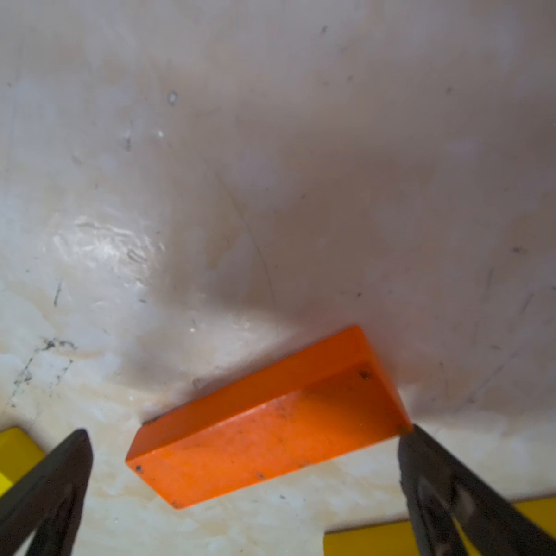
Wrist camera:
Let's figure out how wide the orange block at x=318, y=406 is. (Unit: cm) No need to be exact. 3 centimeters.
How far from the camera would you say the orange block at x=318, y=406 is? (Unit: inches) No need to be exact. 3 inches.
